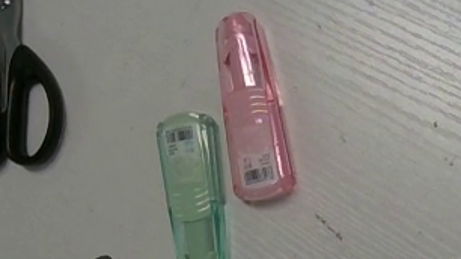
(1) So which is further, the scissors or the pink capsule? Answer in a sentence.
Solution: The scissors sit farther back.
(2) will need to grip the pink capsule, how wide is it
Tell me briefly.
Solution: 2.5 centimetres wide.
(3) Estimate the actual length of the pink capsule. Answer in a sentence.
Solution: That's around 8.5 centimetres.
(4) How far is the pink capsule at pixel column 262, row 170 away from the scissors at pixel column 8, row 70? Tell me briefly.
Solution: approx 15.0 centimetres
